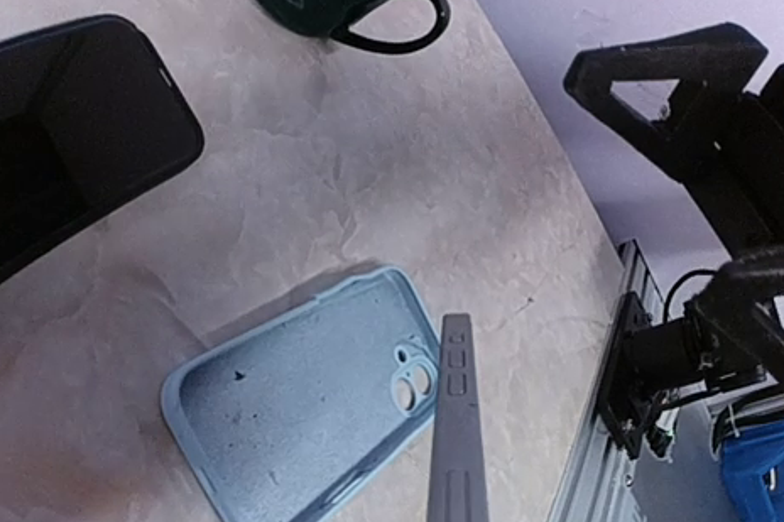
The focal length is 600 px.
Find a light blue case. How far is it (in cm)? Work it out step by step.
Pixel: (288, 416)
Opposite edges: (272, 320), (359, 488)
Span in pixels = √((359 - 272)² + (488 - 320)²) = 189 px
Physical span ≈ 7.7 cm
Distance from the camera = focal length × physical span / span in pixels = 600 × 7.7 / 189 = 24.4 cm
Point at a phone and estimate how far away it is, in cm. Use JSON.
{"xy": [44, 129], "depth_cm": 16.2}
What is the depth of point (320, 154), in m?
0.291
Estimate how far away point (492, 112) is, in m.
0.486
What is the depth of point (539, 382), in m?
0.404
